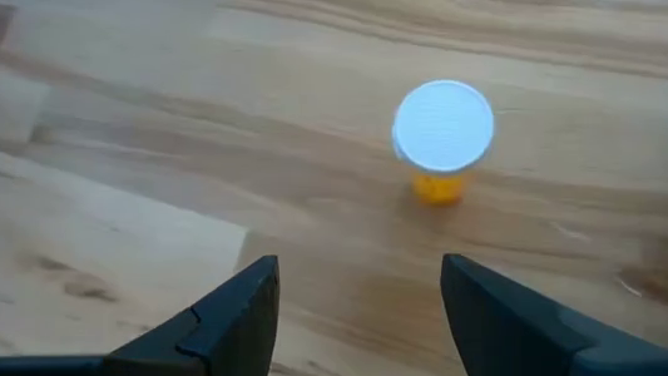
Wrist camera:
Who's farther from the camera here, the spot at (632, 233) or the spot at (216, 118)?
spot at (216, 118)
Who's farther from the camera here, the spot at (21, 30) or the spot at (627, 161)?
spot at (21, 30)
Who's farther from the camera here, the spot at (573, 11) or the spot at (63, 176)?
spot at (63, 176)
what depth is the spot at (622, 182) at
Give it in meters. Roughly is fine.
0.16
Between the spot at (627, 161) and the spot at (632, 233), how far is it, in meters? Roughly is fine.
0.03
